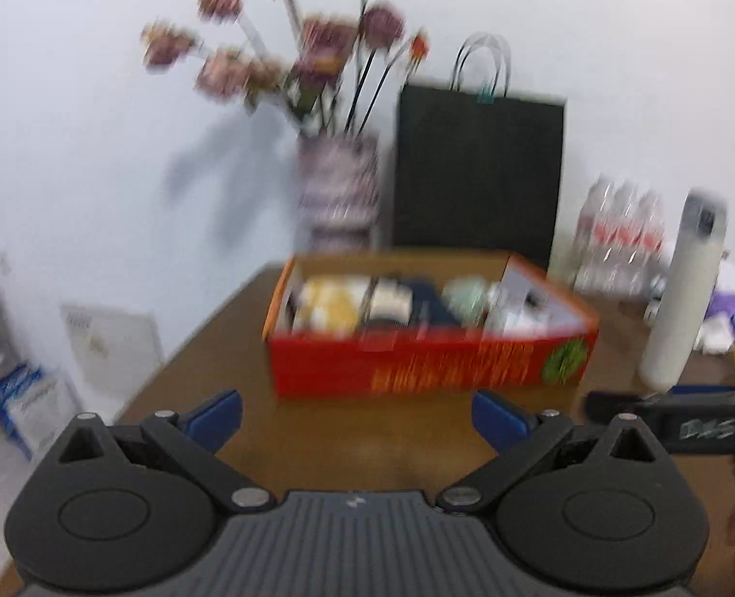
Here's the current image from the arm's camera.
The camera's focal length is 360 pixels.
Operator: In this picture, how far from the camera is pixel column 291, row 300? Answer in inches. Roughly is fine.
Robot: 16 in
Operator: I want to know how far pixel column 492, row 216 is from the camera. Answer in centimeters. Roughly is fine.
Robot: 50 cm
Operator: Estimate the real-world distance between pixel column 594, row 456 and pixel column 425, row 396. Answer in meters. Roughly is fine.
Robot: 0.26 m
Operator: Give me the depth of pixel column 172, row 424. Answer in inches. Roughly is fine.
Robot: 4 in
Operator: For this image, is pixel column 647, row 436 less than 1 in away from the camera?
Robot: no
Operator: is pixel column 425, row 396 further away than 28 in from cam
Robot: no
